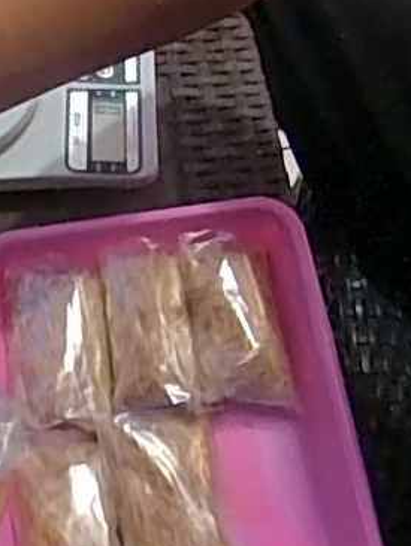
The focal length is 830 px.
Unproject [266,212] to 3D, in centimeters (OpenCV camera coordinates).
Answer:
(3.2, -3.2, 44.4)

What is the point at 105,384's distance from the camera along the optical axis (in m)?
0.410

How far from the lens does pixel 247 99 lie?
511 millimetres

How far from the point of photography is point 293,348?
0.439 m

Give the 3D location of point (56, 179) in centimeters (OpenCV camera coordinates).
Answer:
(-8.5, -5.3, 46.5)

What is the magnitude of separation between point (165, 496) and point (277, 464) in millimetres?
65

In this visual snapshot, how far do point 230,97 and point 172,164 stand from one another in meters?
0.060

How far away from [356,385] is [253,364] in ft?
0.608

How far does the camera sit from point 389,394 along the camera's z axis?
1.886ft

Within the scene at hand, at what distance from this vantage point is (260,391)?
1.360ft

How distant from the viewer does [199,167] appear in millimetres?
492

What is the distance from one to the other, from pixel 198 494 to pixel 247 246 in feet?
0.433

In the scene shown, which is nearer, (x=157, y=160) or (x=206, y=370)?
(x=206, y=370)

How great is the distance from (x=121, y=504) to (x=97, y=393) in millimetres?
54

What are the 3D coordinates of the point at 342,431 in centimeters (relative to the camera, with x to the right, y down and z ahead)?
(6.9, 8.0, 42.6)

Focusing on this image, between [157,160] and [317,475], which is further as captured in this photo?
[157,160]

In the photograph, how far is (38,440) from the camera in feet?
1.313

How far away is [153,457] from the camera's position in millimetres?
393

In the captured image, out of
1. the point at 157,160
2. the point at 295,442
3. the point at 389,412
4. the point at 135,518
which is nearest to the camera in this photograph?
the point at 135,518

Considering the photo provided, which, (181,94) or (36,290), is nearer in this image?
(36,290)

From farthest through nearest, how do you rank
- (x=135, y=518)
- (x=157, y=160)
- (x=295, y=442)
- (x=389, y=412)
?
(x=389, y=412) → (x=157, y=160) → (x=295, y=442) → (x=135, y=518)

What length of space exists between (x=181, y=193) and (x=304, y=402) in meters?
0.142

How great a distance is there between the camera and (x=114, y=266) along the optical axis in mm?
437
